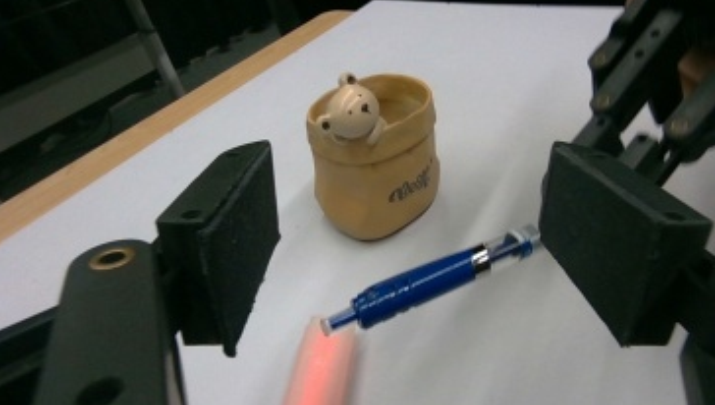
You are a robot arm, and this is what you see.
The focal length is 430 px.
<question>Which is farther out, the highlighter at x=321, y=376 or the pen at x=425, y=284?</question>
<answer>highlighter</answer>
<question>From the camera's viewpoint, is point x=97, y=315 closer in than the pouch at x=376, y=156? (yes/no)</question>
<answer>Yes.</answer>
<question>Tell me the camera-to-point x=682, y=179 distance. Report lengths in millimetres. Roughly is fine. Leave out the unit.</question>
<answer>267</answer>
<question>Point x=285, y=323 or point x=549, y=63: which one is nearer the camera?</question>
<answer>point x=285, y=323</answer>
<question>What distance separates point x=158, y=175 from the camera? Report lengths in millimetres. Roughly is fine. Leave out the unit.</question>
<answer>381</answer>
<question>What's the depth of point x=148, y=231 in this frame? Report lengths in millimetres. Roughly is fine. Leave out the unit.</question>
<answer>327</answer>
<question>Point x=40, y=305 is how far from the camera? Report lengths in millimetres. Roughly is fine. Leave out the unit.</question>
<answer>288</answer>
